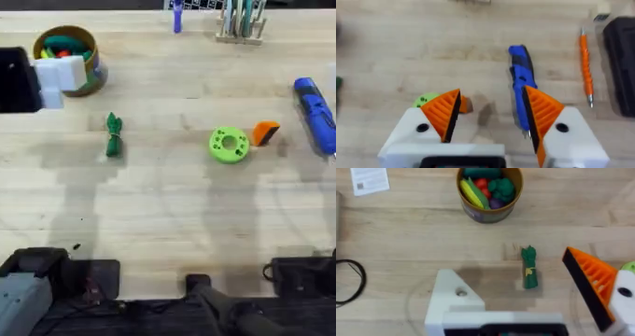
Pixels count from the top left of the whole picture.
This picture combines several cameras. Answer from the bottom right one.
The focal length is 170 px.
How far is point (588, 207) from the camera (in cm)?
47.6
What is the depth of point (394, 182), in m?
0.479
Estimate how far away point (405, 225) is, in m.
0.444
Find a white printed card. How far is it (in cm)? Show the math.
Pixel: (368, 179)
Edge pixels: (352, 182), (387, 177)
Size in the image = sqrt((387 - 352)^2 + (182 - 177)^2) = 35 px
Physical size ≈ 9.6 cm
Distance = focal length * physical size / size in the image = 170 * 9.6 / 35 = 46.6 cm
